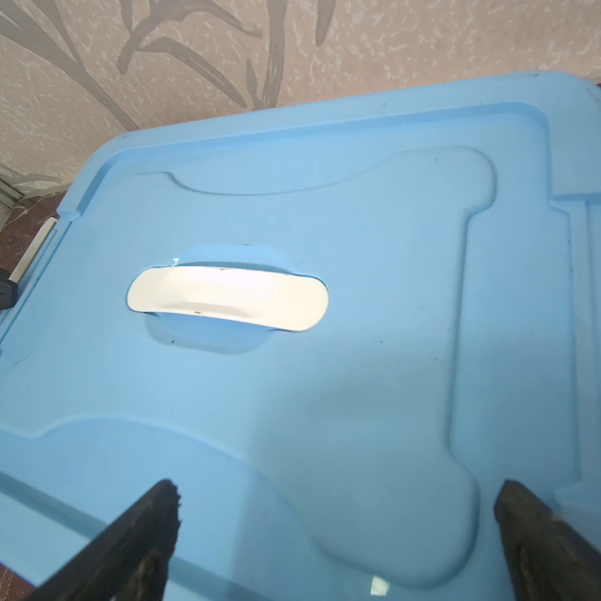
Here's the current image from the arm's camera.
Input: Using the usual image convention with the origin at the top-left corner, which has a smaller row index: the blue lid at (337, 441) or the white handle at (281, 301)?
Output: the white handle
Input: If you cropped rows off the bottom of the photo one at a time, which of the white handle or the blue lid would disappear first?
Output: the blue lid
